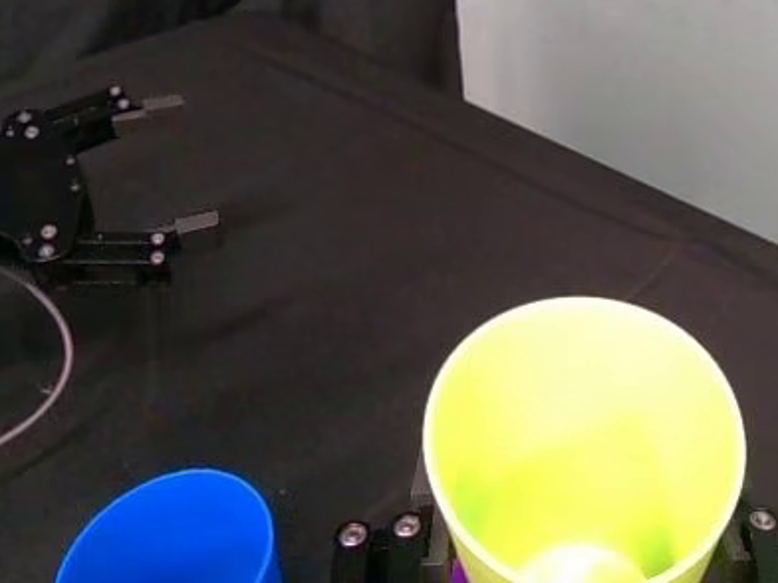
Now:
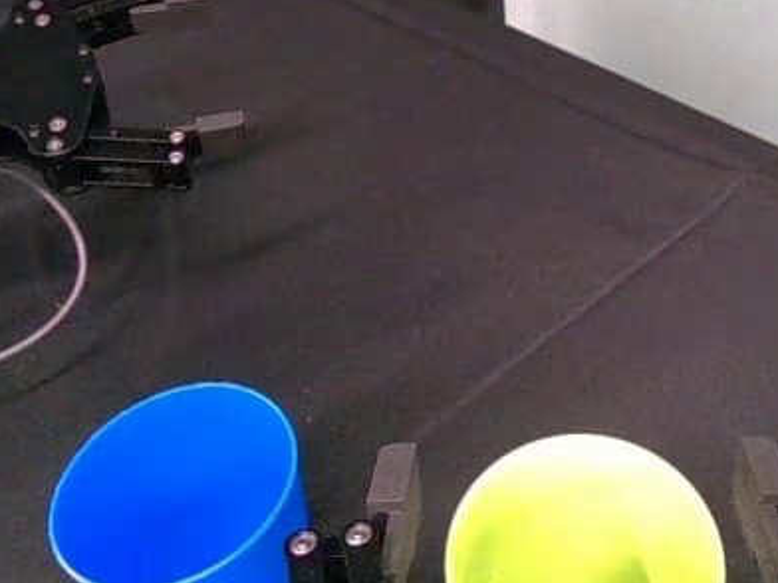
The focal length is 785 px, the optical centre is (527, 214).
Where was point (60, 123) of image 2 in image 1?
[51, 231]
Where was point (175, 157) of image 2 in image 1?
[157, 258]
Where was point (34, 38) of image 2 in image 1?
[24, 150]
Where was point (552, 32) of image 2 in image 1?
[510, 98]
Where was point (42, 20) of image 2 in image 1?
[31, 132]
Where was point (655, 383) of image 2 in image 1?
hidden
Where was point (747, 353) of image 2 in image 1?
hidden
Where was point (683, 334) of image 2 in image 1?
hidden
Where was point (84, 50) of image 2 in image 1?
[71, 159]
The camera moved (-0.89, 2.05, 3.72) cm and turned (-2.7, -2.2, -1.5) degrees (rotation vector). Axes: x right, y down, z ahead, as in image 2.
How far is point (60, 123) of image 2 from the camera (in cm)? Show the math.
Same point in image 1: (51, 231)
Lens distortion: small
Corrected for the turn = (51, 231) rotated by (2.7, 2.2, 1.5) degrees = (91, 182)
Disparity in y = 182 - 123 = 59 px
Pixels from centre = 182 - 214 = -32 px
Depth = (focal length * move down - pixels from centre * move ahead) / disparity = (785 * 2.05 - (-32) * 3.72) / 59 = (1609.25 - (-119.04)) / 59 = 1728.29 / 59 = 29.3 cm
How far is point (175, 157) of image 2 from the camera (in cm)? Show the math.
Same point in image 1: (157, 258)
Lens distortion: small
Corrected for the turn = (157, 258) rotated by (2.7, 2.2, 1.5) degrees = (193, 211)
Disparity in y = 211 - 157 = 54 px
Pixels from centre = 211 - 214 = -3 px
Depth = (focal length * move down - pixels from centre * move ahead) / disparity = (785 * 2.05 - (-3) * 3.72) / 54 = (1609.25 - (-11.16)) / 54 = 1620.41 / 54 = 30.0 cm
